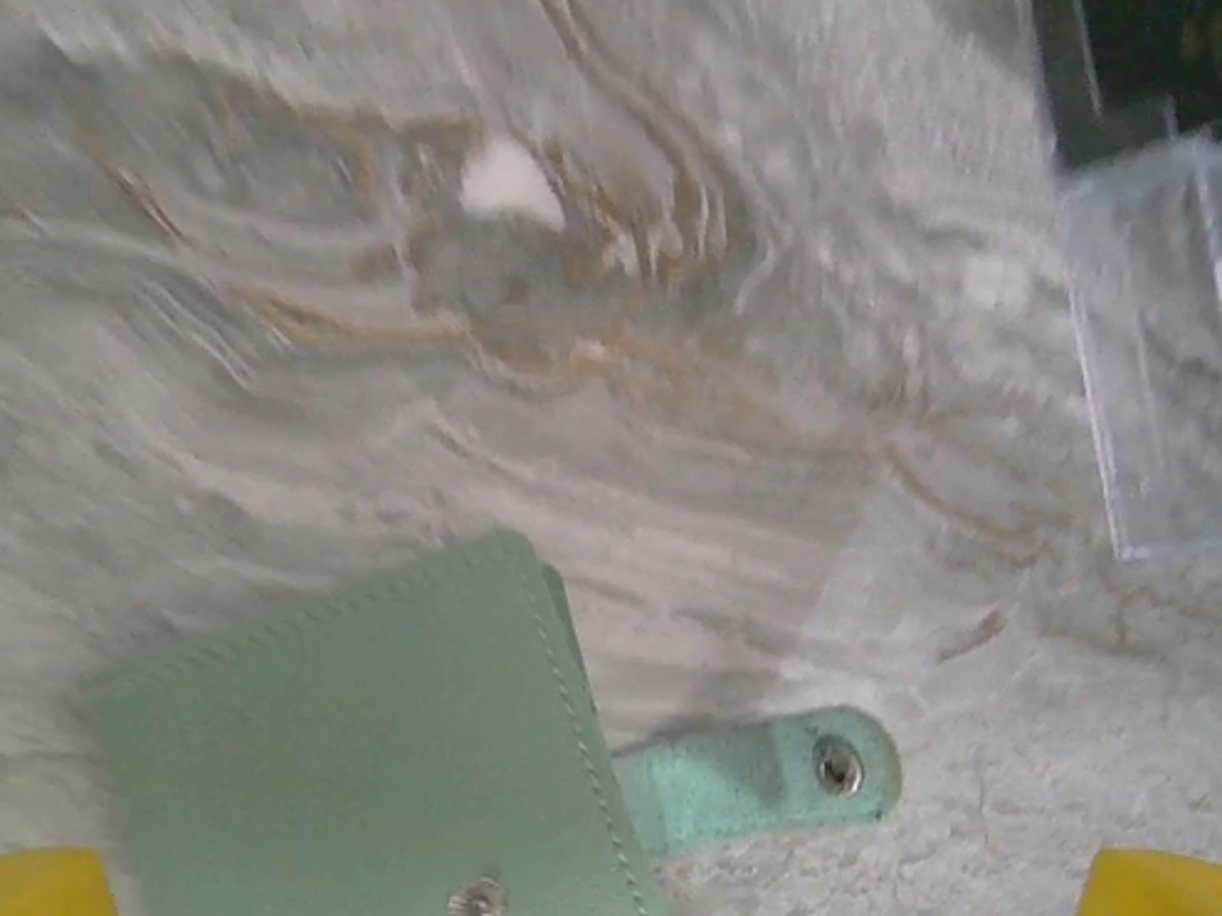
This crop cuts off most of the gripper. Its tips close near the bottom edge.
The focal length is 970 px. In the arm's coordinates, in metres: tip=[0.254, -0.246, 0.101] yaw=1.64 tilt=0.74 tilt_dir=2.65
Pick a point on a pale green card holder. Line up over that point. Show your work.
Pale green card holder: pixel (374, 798)
Spot straight below the gripper: (402, 820)
Offset right in the picture ≈ -0.005 m
Offset up in the picture ≈ 0.003 m
Picture right, in the arm's axes = (cos(yaw), sin(yaw)) = (cos(1.64), sin(1.64)) = (-0.069, 0.998)
Picture up, in the arm's axes = (-sin(yaw), cos(yaw)) = (-0.998, -0.069)
Move = offset right × picture right + offset up × picture up = -0.005 × (-0.069, 0.998) + 0.003 × (-0.998, -0.069) = (-0.003, -0.005) m
Goal = tip + move = (0.254, -0.246) + (-0.003, -0.005) = (0.251, -0.251) m
Distance to move = √((-0.003)² + (-0.005)²) = 0.006 m
Lined up to begin with (within 0.02 m)? 0.006 < 0.02, so yes
